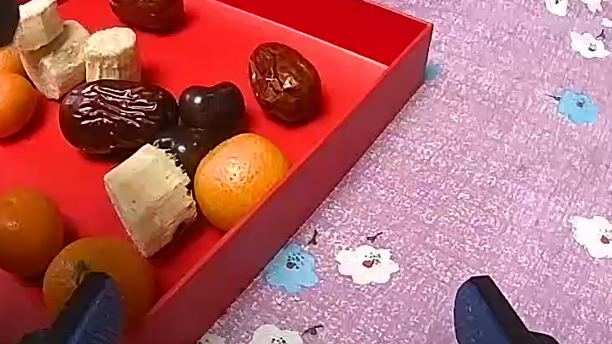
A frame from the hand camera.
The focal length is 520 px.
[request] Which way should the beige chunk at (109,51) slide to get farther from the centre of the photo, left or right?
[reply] left
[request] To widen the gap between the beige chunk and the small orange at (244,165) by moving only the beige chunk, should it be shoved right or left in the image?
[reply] left
